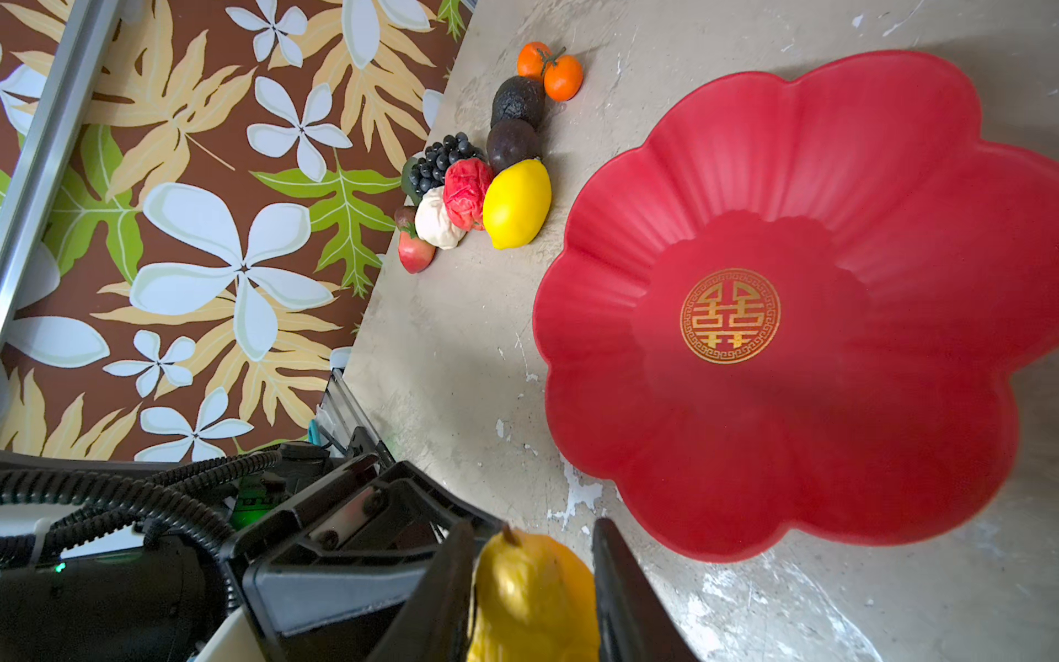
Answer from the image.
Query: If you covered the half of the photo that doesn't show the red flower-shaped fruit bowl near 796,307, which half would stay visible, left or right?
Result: Right
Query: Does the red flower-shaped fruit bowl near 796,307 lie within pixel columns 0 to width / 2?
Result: No
